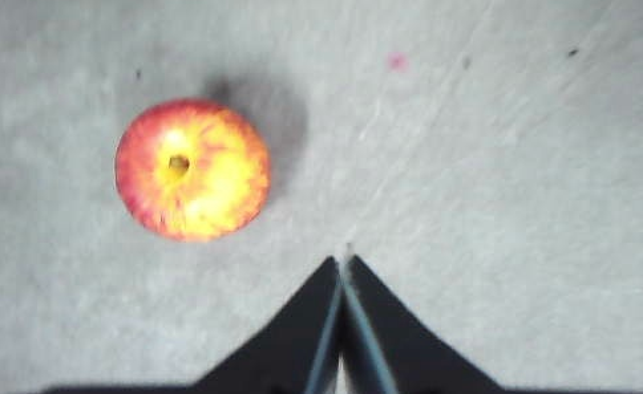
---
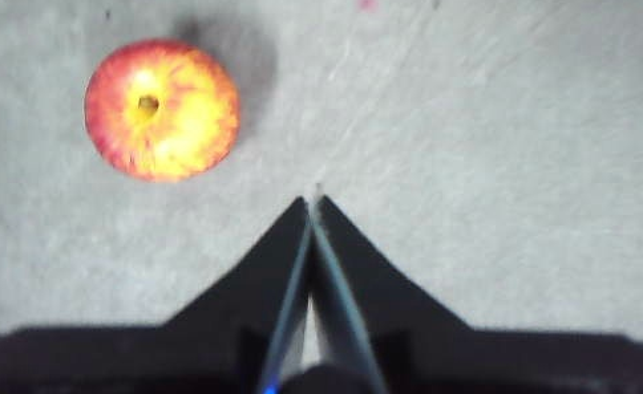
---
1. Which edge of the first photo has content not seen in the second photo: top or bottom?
top
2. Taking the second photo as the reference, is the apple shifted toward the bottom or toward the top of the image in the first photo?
toward the bottom
